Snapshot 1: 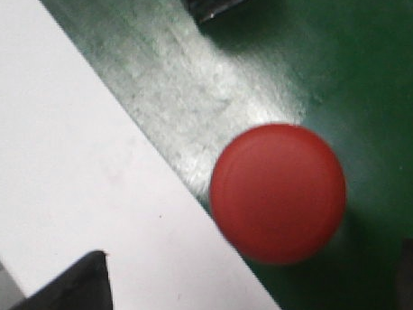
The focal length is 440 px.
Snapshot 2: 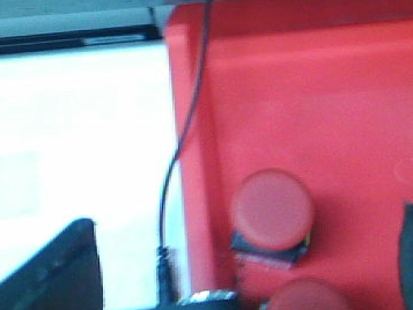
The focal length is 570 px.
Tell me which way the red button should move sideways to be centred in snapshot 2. left
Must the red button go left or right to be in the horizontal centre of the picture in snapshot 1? left
